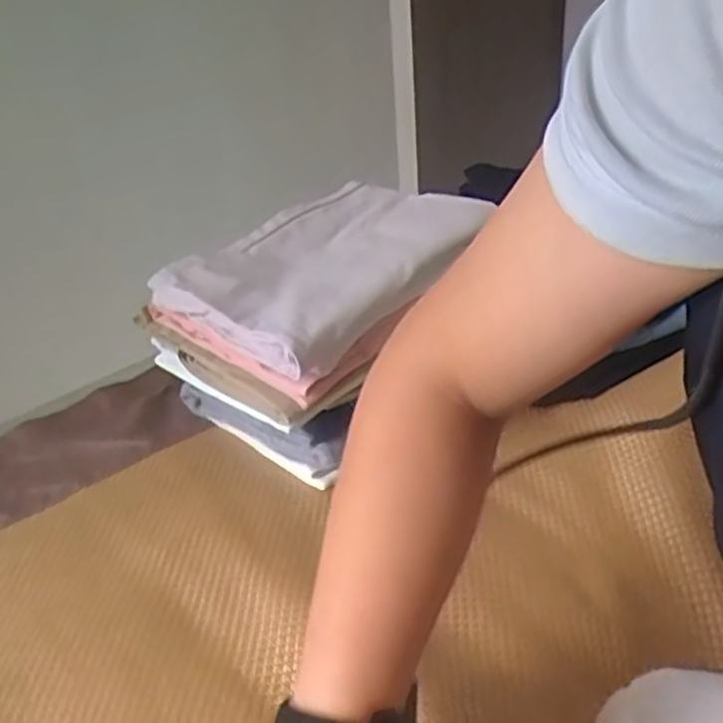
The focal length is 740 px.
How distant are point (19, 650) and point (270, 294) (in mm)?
305

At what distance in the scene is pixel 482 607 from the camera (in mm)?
491

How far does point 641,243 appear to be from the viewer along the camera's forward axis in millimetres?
213

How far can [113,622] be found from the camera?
502mm

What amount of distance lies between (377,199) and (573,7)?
1.947m

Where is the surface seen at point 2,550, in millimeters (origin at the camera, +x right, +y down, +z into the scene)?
(-276, 145, 566)

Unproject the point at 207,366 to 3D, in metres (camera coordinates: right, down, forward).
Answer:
(-0.126, 0.004, 0.603)

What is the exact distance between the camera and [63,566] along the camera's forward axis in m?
0.549

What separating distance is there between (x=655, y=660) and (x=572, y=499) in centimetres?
13.5

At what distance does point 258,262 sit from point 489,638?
1.159 ft

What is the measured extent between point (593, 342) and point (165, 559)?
0.394 m

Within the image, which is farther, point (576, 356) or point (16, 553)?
point (16, 553)

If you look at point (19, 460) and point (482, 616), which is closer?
point (482, 616)

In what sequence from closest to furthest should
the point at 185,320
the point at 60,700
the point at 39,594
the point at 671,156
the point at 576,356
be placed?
the point at 671,156, the point at 576,356, the point at 60,700, the point at 39,594, the point at 185,320

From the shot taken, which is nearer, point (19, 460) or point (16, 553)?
point (16, 553)

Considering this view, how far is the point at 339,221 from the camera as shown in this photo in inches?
27.14

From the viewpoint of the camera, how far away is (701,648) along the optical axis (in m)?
0.477

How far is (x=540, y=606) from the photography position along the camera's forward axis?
49.7 cm

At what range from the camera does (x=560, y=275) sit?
0.837ft

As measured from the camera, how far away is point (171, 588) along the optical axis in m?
0.526

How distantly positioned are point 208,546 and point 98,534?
9.5cm

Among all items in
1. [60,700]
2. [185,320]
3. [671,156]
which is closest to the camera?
[671,156]

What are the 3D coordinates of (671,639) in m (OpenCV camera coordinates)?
(0.203, 0.182, 0.484)
